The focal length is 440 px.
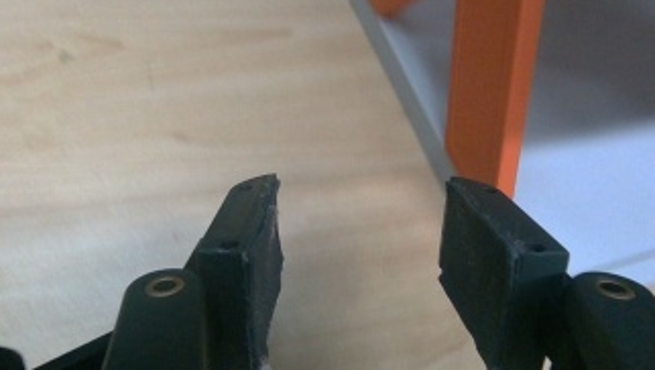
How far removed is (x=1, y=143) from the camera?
0.493ft

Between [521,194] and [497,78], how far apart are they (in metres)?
0.05

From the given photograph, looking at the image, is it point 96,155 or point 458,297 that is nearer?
point 458,297

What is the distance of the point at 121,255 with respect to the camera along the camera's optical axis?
13.8 cm

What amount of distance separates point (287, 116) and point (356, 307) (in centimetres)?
8.0

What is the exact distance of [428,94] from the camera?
180 millimetres

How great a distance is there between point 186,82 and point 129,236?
6.9 cm

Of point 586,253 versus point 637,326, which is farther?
point 586,253

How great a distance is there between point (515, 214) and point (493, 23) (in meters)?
0.07

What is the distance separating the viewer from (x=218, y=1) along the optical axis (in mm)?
205

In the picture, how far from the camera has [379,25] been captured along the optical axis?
19.9 cm

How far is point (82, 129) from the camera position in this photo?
0.16 meters

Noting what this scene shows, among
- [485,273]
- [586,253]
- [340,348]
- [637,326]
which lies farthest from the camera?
[586,253]

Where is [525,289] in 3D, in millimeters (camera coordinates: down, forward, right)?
(17, 72, 32)

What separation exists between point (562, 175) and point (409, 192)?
0.205 ft

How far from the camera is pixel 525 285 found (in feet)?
0.23

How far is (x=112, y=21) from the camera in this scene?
0.616ft

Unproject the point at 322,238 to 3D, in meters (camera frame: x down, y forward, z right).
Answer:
(0.019, 0.152, -0.002)

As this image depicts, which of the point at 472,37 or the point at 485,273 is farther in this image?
the point at 472,37

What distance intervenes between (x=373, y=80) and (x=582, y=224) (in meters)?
0.10

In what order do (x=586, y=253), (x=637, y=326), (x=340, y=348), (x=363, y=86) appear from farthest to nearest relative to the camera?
(x=363, y=86), (x=586, y=253), (x=340, y=348), (x=637, y=326)

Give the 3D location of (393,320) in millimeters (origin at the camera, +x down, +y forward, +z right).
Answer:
(44, 142, 21)

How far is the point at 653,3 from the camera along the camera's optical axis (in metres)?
0.25
